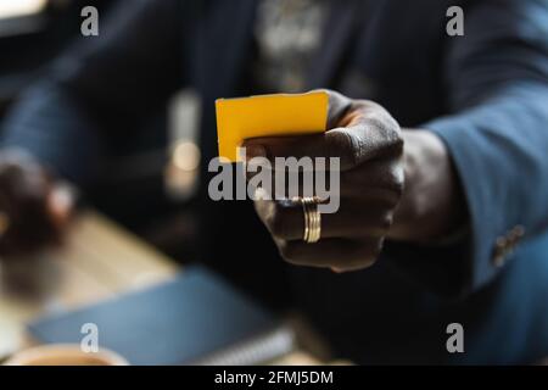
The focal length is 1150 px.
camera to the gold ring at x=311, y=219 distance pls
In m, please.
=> 0.719 m.
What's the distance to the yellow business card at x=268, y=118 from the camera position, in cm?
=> Roughly 67.5 cm.
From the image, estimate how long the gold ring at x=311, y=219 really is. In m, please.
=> 0.028 m.
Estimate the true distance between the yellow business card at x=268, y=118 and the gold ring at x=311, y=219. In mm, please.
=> Just about 79 mm.
